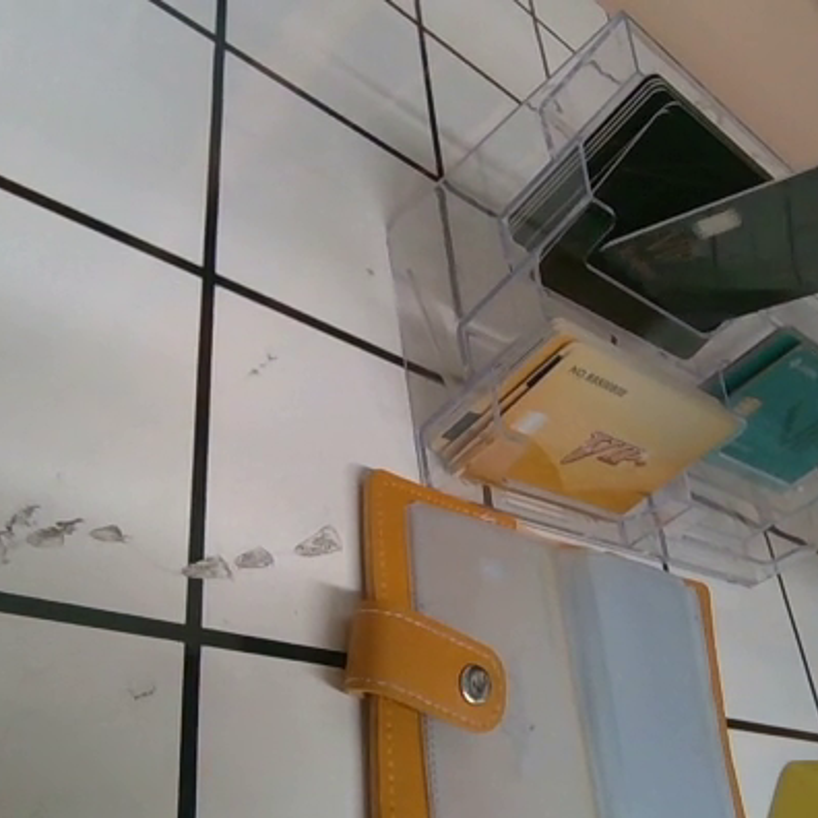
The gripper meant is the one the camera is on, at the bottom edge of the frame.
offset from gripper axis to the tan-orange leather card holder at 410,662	1.0cm to the right, 4.4cm down.
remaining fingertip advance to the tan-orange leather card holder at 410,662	8.3cm.
